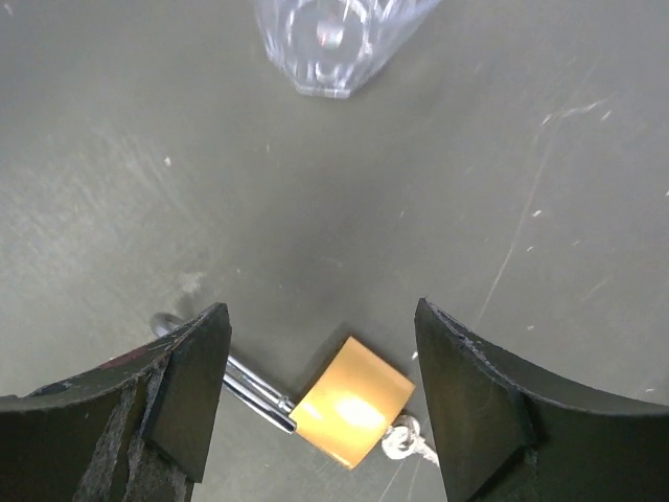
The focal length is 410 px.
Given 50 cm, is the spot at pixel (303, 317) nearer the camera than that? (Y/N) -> Y
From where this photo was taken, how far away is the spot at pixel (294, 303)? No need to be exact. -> About 22 cm.
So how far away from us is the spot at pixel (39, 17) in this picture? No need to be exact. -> It's 20 cm away.
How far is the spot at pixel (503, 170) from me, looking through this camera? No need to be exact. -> I'd say 23 cm.
